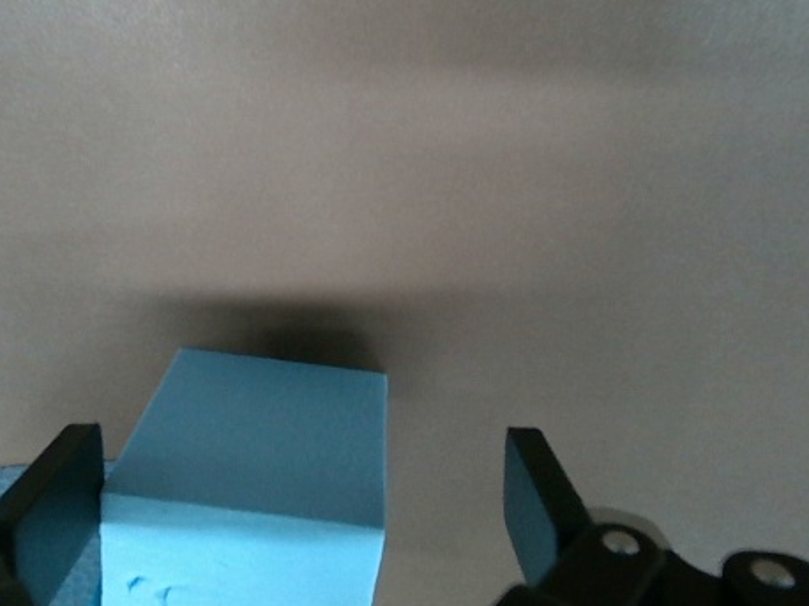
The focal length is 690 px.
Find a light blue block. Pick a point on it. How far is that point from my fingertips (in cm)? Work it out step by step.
Where the fingertips would meet: at (303, 466), depth: about 16.4 cm
Light blue block: at (244, 495), depth: about 14.3 cm
Ahead = object depth - fingertip depth = 14.3 - 16.4 = -2.1 cm
Right of the fingertips: about -1.1 cm
Down from the fingertips: about -0.2 cm
Total distance = sqrt(ahead^2 + right^2 + down^2) = sqrt((-2.1)^2 + (-1.1)^2 + (-0.2)^2) = 2.4 cm
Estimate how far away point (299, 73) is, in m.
0.168
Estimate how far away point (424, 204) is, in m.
0.177
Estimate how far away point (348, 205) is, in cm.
17.8
